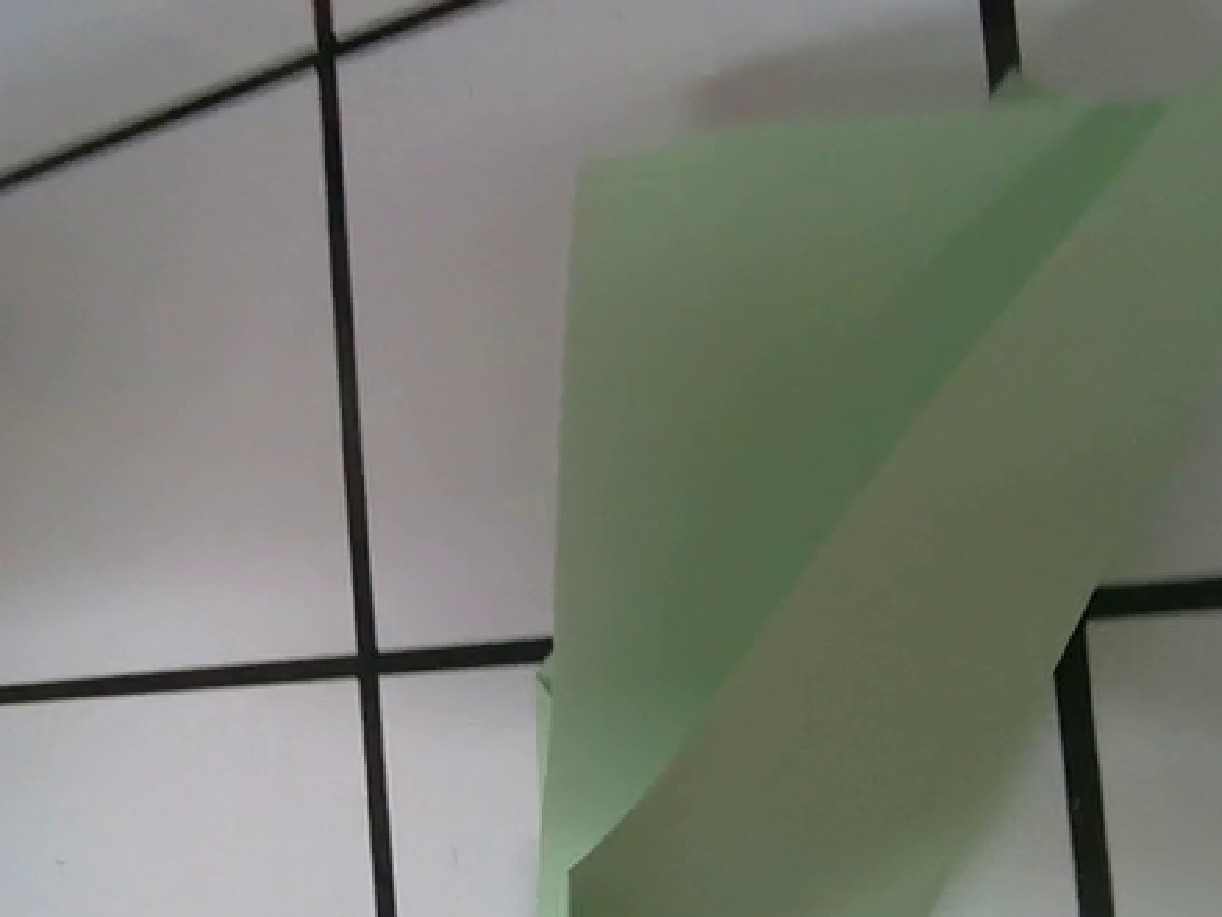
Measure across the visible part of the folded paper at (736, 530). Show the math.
Real size ≈ 7.1 cm
Edges: (558, 448), (1050, 675)
Size in the image = sqrt((1050 - 558)^2 + (675 - 448)^2) = 542 px
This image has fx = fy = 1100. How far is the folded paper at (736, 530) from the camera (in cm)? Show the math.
Depth = focal length * real size / size in the image = 1100 * 7.1 / 542 = 14.4 cm
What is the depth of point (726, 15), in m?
0.15
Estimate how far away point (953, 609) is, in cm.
12.8
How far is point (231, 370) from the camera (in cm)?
18.6
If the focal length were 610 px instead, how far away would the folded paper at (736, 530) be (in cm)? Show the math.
Depth = focal length * real size / size in the image = 610 * 7.1 / 542 = 8.0 cm
